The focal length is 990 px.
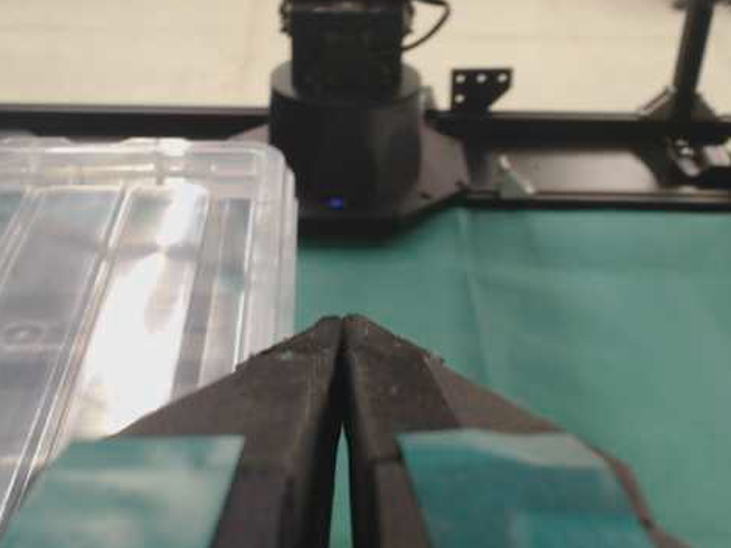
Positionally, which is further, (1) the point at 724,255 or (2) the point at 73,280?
(1) the point at 724,255

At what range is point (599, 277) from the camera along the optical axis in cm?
74.5

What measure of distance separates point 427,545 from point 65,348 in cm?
38.0

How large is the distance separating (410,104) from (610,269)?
0.20m

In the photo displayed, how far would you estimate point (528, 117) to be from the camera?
95.6cm

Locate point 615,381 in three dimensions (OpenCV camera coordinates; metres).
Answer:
(0.159, 0.068, 0.632)

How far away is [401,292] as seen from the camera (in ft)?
2.34

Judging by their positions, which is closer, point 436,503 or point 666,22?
point 436,503

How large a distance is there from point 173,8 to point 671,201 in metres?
2.98

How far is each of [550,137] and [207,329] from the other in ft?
1.92

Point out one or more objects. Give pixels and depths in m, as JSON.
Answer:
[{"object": "lid", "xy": [142, 294], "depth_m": 0.469}]

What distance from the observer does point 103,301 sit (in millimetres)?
463

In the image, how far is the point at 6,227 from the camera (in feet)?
1.60

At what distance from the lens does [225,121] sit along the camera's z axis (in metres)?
0.95

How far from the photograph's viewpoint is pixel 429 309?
694 millimetres

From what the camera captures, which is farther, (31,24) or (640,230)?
(31,24)

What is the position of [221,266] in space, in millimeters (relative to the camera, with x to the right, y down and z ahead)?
(-73, -4, 499)

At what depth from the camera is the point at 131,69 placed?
300.1 cm
